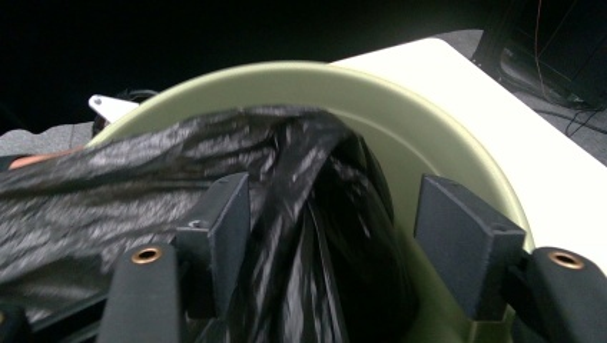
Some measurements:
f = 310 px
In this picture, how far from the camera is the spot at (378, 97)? Around 0.191 m
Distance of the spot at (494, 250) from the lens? Around 0.070 m
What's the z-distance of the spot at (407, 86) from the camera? Around 0.494 m
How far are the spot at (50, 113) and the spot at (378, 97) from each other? Around 1.378 m
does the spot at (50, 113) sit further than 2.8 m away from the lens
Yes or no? No
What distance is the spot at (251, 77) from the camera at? Around 0.205 m
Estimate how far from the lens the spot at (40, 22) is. Around 0.928 m
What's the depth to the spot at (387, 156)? Around 0.209 m
